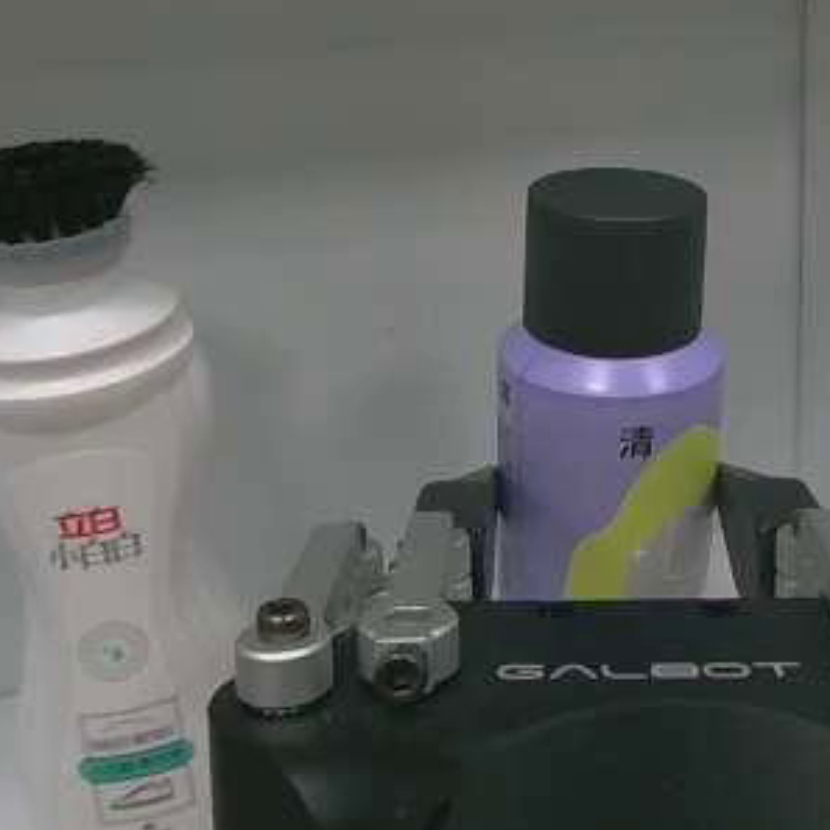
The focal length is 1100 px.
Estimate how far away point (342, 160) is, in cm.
26.5
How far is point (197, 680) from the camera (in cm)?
19.2
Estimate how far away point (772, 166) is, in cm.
30.6
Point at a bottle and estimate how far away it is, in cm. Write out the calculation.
Position in the image: (610, 361)
Edges: (498, 384), (722, 384)
Apparent size = 722 - 498 = 224 px
Real size: about 3.9 cm
Depth = focal length * real size / apparent size = 1100 * 3.9 / 224 = 19.2 cm
